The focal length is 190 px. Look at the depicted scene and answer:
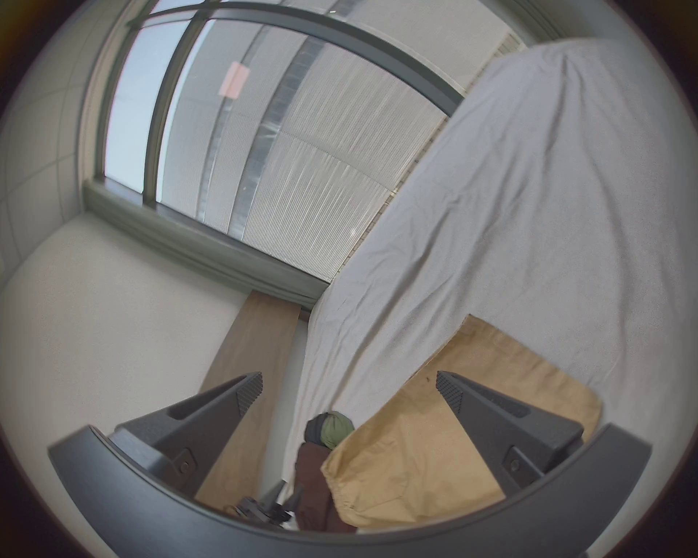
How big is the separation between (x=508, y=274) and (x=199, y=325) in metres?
1.421

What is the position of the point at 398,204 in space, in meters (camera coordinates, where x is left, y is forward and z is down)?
(-0.228, 0.817, -0.341)

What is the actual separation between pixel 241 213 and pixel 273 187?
29.6 centimetres

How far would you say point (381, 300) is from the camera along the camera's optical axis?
1.932 ft

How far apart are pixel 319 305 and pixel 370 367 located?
0.819 meters

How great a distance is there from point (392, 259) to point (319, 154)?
736 millimetres

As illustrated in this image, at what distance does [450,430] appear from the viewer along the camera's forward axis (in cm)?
21.7

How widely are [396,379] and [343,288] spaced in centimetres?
63.9

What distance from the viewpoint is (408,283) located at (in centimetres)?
50.3

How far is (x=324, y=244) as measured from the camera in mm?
1225

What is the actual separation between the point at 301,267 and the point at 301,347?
556 millimetres

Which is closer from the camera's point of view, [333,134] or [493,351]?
[493,351]

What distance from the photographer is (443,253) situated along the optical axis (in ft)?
1.381

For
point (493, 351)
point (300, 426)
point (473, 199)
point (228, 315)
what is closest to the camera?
point (493, 351)

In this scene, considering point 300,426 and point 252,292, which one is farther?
point 252,292

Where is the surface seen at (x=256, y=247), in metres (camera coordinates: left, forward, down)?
(0.654, 1.246, -0.226)

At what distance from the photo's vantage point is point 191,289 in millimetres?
1097

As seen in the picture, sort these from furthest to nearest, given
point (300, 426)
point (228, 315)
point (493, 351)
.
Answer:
point (228, 315) > point (300, 426) > point (493, 351)

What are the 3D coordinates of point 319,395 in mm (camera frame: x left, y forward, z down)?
(116, 663, 454)

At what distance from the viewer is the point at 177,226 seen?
0.976 m

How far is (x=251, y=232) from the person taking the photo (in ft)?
3.885

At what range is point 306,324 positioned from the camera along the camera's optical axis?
54.63 inches

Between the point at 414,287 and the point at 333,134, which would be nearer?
the point at 414,287
